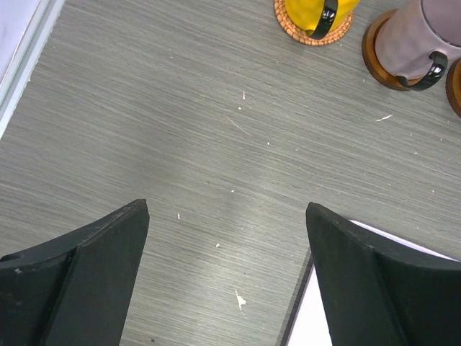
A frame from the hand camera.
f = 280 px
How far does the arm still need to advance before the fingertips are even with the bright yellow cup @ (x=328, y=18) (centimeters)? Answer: 21.9 centimeters
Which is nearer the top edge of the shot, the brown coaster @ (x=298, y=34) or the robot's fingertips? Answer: the brown coaster @ (x=298, y=34)
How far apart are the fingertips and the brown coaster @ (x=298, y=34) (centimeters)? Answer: 30.0 centimeters
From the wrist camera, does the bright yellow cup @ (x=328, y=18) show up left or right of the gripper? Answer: right
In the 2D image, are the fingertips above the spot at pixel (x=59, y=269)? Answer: yes
